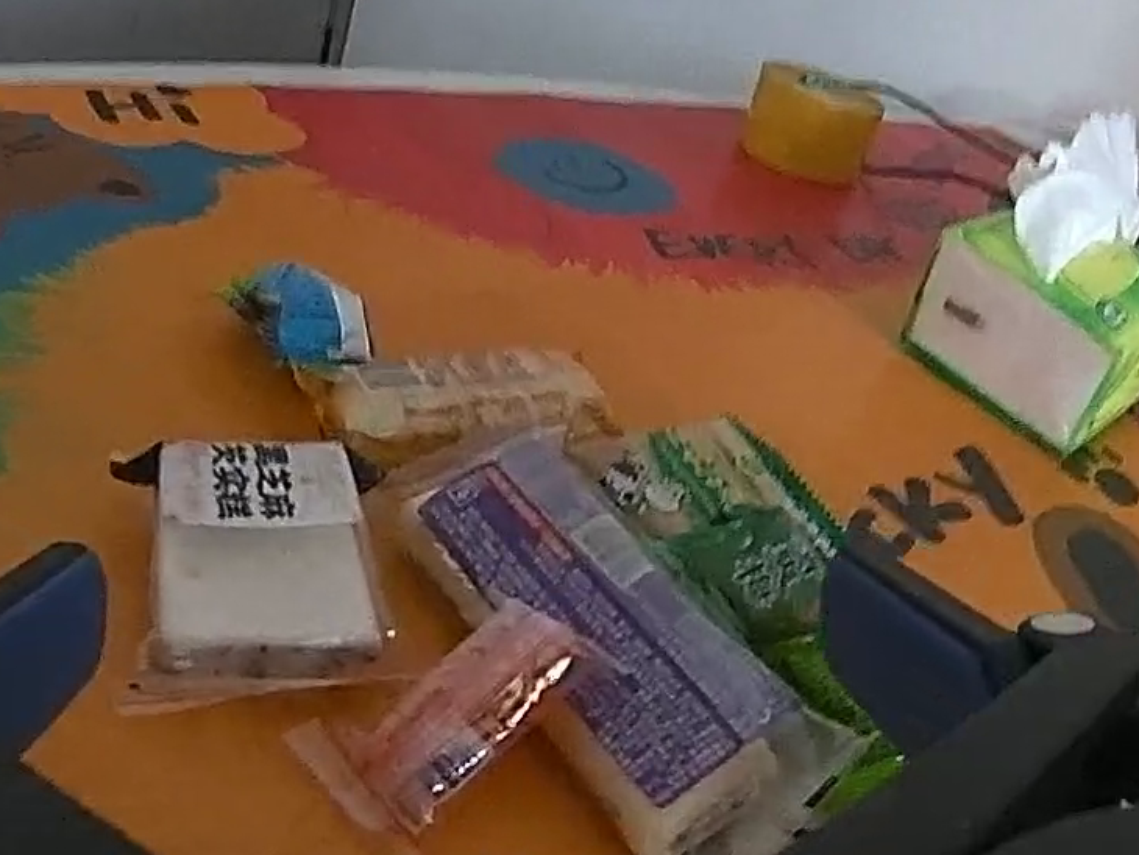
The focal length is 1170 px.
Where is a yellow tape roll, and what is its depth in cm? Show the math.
Pixel: (812, 122)
Edges: (749, 104), (869, 144)
Size in pixels = √((869 − 749)² + (144 − 104)²) = 126 px
Physical size ≈ 7.6 cm
Distance = focal length × physical size ÷ size in pixels = 1170 × 7.6 ÷ 126 = 70.6 cm
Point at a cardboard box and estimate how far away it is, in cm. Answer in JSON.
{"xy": [1064, 354], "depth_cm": 43.0}
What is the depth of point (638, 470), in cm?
33.2
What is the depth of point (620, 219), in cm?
54.9
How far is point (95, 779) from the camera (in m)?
0.22
